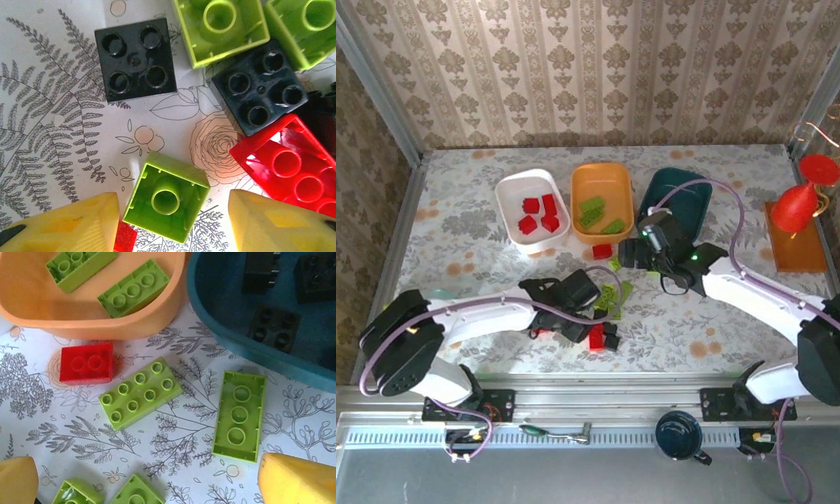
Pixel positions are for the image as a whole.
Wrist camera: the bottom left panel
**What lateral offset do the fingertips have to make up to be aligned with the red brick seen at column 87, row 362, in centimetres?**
Left by 5.0 centimetres.

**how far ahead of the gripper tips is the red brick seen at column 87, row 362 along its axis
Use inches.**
5.7 inches.

